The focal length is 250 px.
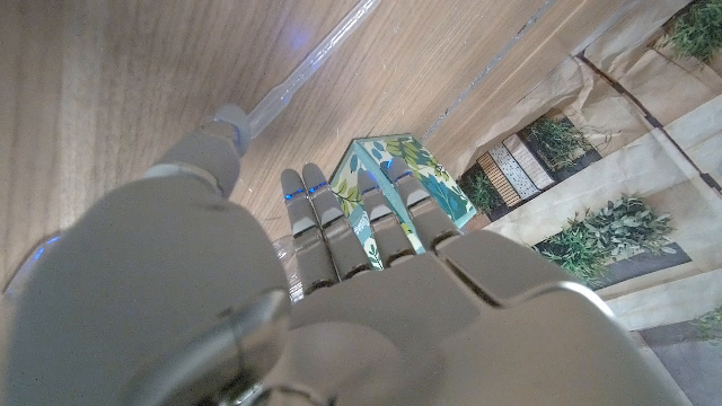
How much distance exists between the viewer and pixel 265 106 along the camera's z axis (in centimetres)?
17.0

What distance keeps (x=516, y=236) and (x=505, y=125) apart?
0.22 m

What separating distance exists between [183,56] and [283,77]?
0.182 feet

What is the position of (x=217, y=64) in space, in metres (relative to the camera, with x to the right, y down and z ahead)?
(-0.073, -0.070, 0.134)

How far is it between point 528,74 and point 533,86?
0.09m

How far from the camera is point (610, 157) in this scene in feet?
1.43

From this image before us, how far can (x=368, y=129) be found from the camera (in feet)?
0.88

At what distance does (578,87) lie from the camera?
46.0 cm

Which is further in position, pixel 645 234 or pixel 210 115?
pixel 645 234

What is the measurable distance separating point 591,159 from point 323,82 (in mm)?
521

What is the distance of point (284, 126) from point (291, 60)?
0.05 meters

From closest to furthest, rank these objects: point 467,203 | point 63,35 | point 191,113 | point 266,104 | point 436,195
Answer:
point 63,35 → point 191,113 → point 266,104 → point 436,195 → point 467,203

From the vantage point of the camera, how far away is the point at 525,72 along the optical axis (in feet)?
1.34

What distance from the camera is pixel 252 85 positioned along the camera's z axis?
154mm

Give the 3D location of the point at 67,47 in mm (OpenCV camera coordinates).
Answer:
(-112, -58, 99)

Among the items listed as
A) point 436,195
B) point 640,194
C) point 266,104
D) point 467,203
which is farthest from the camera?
point 640,194

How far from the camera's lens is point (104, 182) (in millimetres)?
149

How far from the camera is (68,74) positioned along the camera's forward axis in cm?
10.5

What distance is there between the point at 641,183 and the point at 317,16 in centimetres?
56.5

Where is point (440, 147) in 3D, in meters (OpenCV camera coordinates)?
(0.155, -0.103, 0.458)

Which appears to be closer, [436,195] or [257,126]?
[257,126]

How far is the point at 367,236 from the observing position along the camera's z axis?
0.27m

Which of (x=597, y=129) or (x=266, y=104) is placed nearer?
(x=266, y=104)
